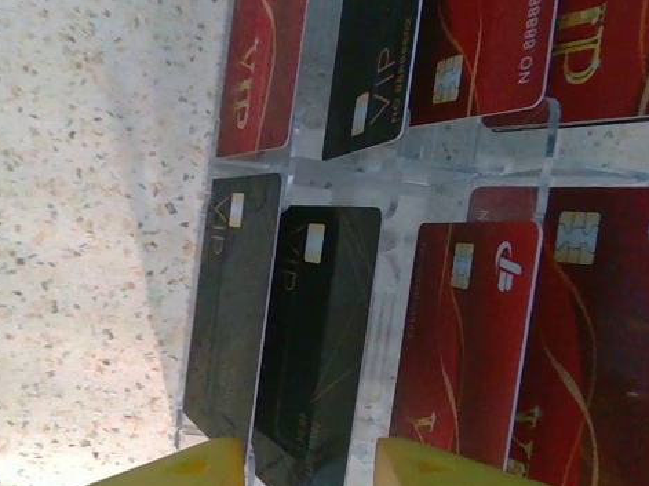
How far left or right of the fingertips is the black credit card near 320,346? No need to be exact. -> Best guess: 4 millimeters right.
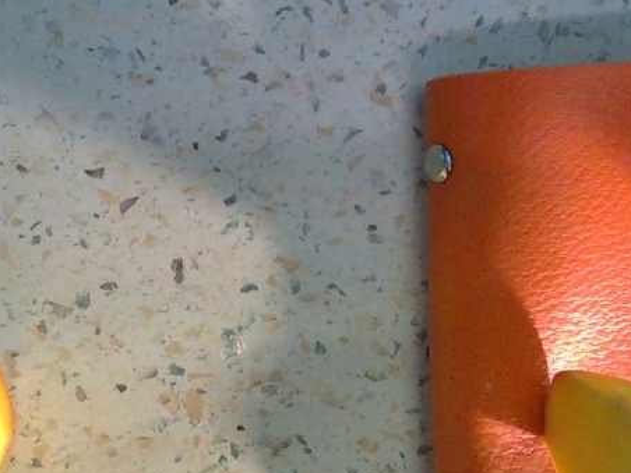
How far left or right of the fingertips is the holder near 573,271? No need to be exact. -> Best guess: 48 millimeters right.
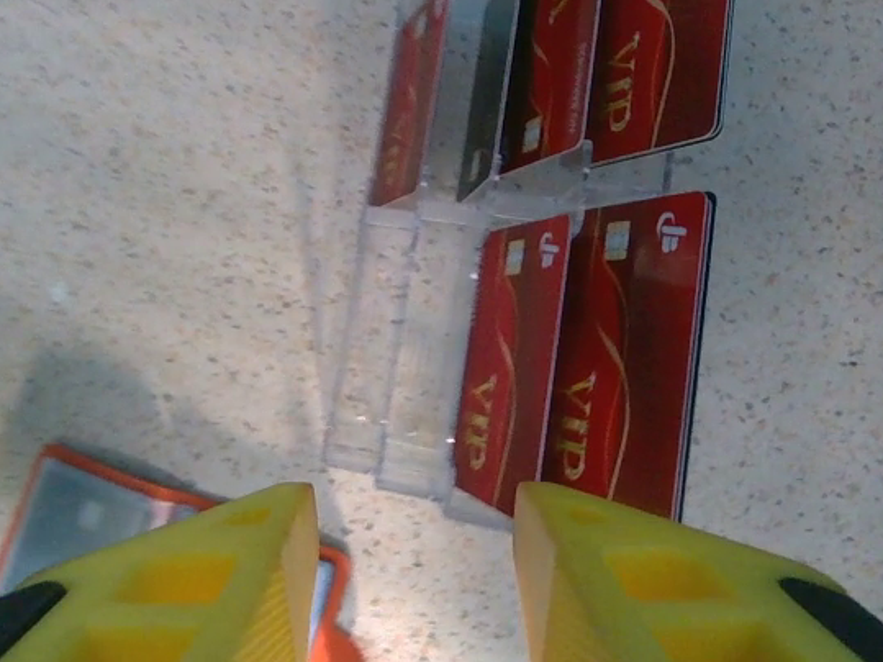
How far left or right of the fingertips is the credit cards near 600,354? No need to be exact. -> Best guess: 52 millimeters right.
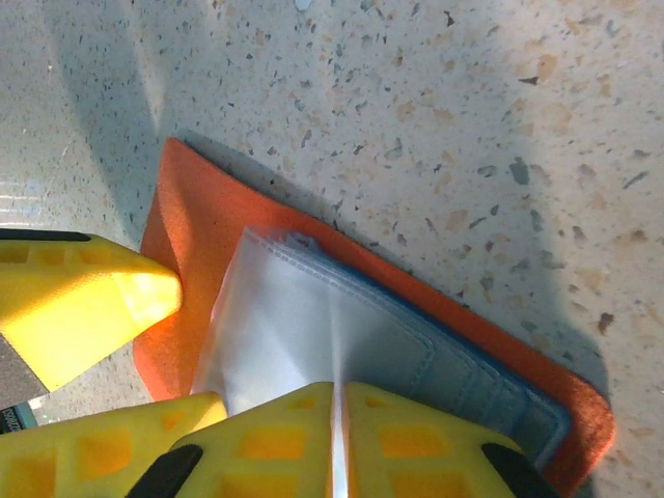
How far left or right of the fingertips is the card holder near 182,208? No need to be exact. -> Best guess: 54 millimeters left.
